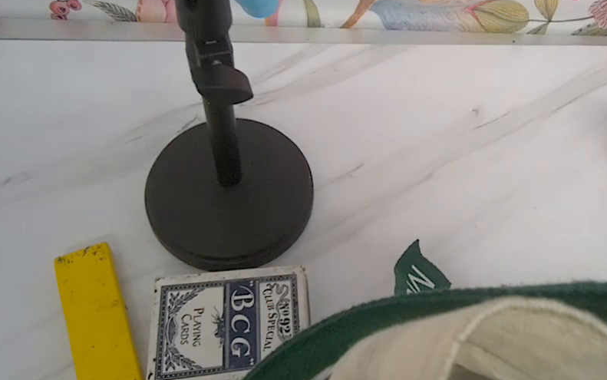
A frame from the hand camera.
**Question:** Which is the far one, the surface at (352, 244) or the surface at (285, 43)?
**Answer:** The surface at (285, 43).

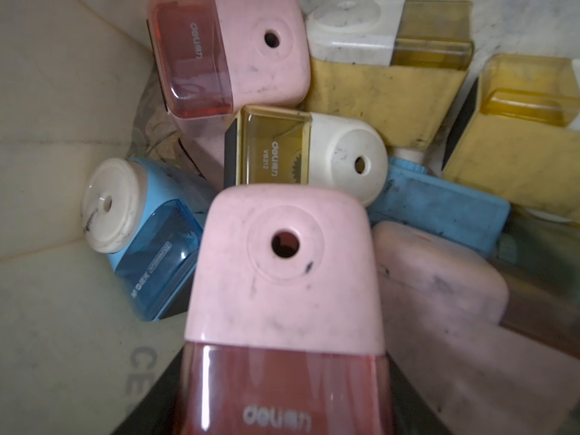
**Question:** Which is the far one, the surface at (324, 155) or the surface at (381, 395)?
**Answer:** The surface at (324, 155).

